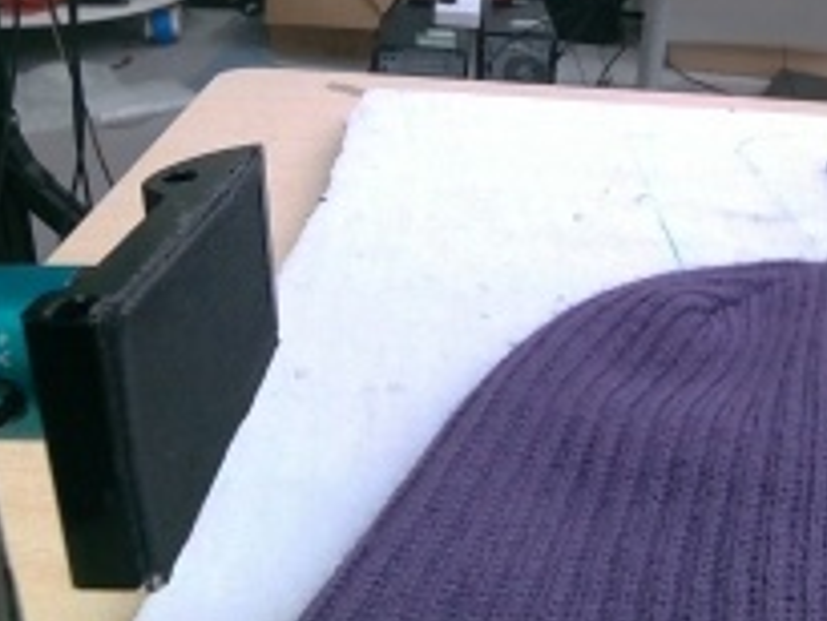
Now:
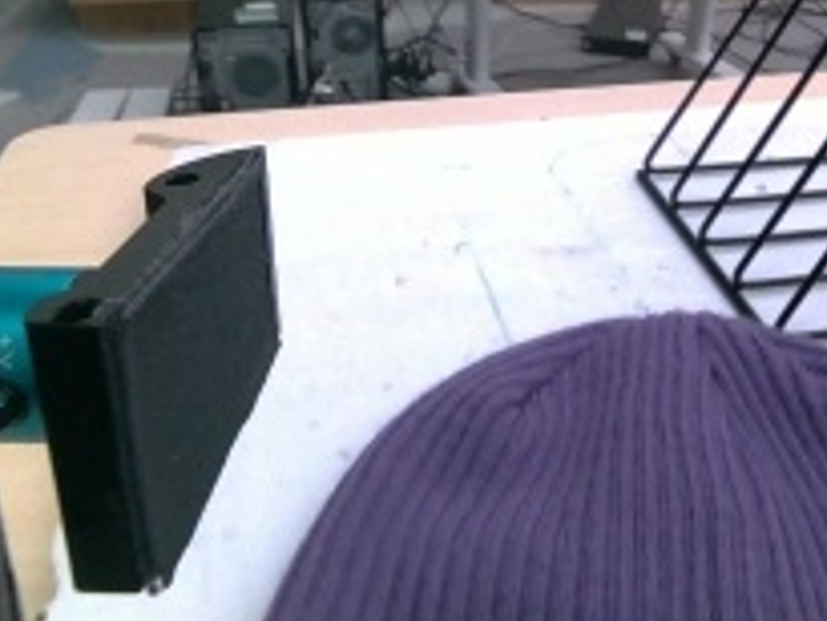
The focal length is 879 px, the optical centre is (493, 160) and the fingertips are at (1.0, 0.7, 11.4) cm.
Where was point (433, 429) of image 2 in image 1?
[612, 319]
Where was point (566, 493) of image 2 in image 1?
[753, 390]
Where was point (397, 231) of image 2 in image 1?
[577, 178]
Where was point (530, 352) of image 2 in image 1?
[714, 273]
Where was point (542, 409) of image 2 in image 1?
[728, 322]
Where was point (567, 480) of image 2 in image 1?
[754, 380]
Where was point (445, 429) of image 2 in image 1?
[625, 320]
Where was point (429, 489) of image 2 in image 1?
[604, 369]
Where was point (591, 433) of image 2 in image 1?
[781, 345]
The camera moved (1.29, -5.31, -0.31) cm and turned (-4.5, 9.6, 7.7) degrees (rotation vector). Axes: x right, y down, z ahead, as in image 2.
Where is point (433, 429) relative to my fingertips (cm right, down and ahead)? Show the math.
In image 1: (612, 319)
Lens distortion: small
With the camera's turn undone = (612, 319) rotated by (4.5, -9.6, -7.7) degrees = (479, 240)
Shift in y = 240 − 429 = -189 px
Pixels from centre = 240 − 160 = 80 px
Depth = (focal length × move down − pixels from centre × move ahead) ÷ shift = (879 × (-5.31) − 80 × (-0.31)) ÷ (-189) = (-4667.49 − (-24.8)) ÷ (-189) = -4642.69 ÷ (-189) = 24.6 cm
Right of the camera = (x − centre x) × depth ÷ focal length = (433 − 493) × 24.6 ÷ 879 = -1.7 cm
Down from the camera = (y − centre y) × depth ÷ focal length = (429 − 160) × 24.6 ÷ 879 = 7.5 cm
From the fingertips = (right, down, depth) − fingertips = (-1.7, 7.5, 24.6) − (1.0, 0.7, 11.4) = (-2.7, 6.8, 13.2) cm
Between the fingers? no
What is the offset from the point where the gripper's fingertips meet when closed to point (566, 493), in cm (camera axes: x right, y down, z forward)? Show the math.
In image 1: (753, 390)
Lens distortion: small
With the camera's turn undone = (753, 390) rotated by (4.5, -9.6, -7.7) degrees = (619, 286)
Shift in y = 286 − 493 = -207 px
Pixels from centre = 286 − 160 = 126 px
Depth = (focal length × move down − pixels from centre × move ahead) ÷ shift = (879 × (-5.31) − 126 × (-0.31)) ÷ (-207) = (-4667.49 − (-39.06)) ÷ (-207) = -4628.43 ÷ (-207) = 22.4 cm
Right of the camera = (x − centre x) × depth ÷ focal length = (566 − 493) × 22.4 ÷ 879 = 1.9 cm
Down from the camera = (y − centre y) × depth ÷ focal length = (493 − 160) × 22.4 ÷ 879 = 8.5 cm
From the fingertips = (right, down, depth) − fingertips = (1.9, 8.5, 22.4) − (1.0, 0.7, 11.4) = (0.9, 7.8, 11.0) cm
Between the fingers? no
